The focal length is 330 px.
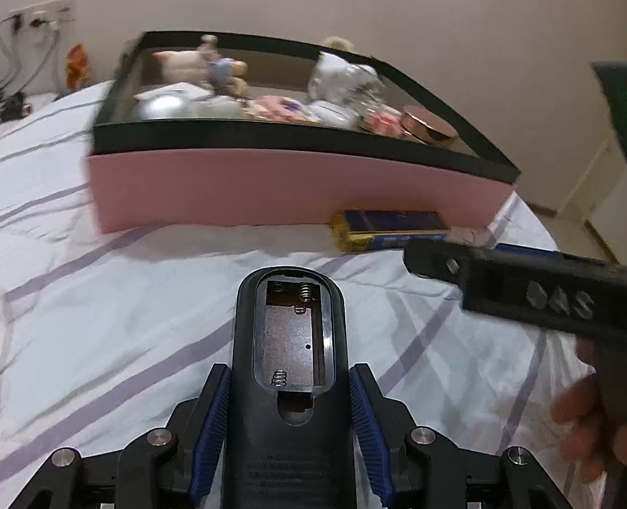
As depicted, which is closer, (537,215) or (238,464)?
(238,464)

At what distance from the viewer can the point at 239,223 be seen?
171 mm

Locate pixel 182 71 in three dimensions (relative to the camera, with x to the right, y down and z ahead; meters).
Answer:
(-0.102, -0.153, 0.229)

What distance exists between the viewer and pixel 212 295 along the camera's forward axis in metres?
0.136

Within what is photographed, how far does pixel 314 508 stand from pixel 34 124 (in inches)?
12.59

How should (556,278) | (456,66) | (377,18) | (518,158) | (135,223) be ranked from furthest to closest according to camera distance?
(518,158) → (456,66) → (377,18) → (135,223) → (556,278)

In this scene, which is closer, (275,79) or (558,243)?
(275,79)

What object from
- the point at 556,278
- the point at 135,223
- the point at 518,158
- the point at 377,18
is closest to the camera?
the point at 556,278

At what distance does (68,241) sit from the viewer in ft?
0.427

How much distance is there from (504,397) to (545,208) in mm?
2986

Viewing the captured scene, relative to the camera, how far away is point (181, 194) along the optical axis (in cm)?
14.5

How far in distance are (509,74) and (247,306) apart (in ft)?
6.035

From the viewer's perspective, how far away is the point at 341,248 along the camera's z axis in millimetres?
182

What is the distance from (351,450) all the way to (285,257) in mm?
98

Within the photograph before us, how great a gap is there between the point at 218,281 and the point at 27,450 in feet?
0.352

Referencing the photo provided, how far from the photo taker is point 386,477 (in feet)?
0.207

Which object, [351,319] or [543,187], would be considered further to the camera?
[543,187]

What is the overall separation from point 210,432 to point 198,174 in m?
0.109

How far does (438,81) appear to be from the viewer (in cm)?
127.2

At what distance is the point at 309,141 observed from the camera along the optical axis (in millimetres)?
150

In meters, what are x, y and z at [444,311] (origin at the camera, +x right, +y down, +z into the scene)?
(0.073, 0.030, 0.172)

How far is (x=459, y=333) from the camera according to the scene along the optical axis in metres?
0.163

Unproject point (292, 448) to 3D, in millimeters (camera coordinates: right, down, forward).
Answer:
(-5, 58, 88)
